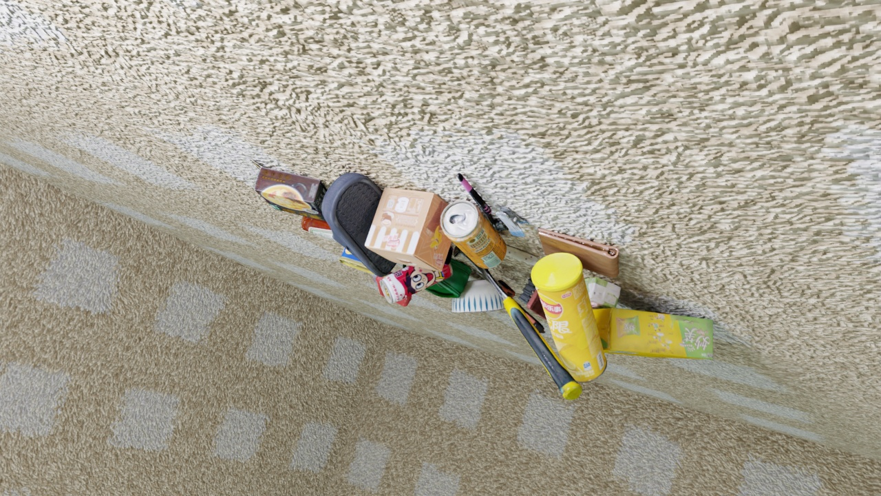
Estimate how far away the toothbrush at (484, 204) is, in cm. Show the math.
Edge pixels: (457, 174), (503, 231)
Physical size parallel to the image plane ≈ 9.6 cm
Size in the image = √((503 - 457)² + (231 - 174)²) = 73 px
Focal length ≈ 630 px
Distance = focal length · physical size / size in the image = 630 · 9.6 / 73 = 82.8 cm
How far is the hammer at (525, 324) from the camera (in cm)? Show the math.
Edge pixels: (458, 299), (580, 395)
Physical size parallel to the image plane ≈ 24.2 cm
Size in the image = √((580 - 458)² + (395 - 299)²) = 155 px
Distance = focal length · physical size / size in the image = 630 · 24.2 / 155 = 98.4 cm
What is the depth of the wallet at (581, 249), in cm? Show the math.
Edge pixels: (541, 244), (618, 263)
Physical size parallel to the image plane ≈ 11.3 cm
Size in the image = √((618 - 541)² + (263 - 244)²) = 79 px
Distance = focal length · physical size / size in the image = 630 · 11.3 / 79 = 90.1 cm
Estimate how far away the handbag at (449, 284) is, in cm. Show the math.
Edge pixels: (466, 264), (438, 296)
Physical size parallel to the image plane ≈ 8.9 cm
Size in the image = √((466 - 438)² + (296 - 264)²) = 43 px
Distance = focal length · physical size / size in the image = 630 · 8.9 / 43 = 130.4 cm
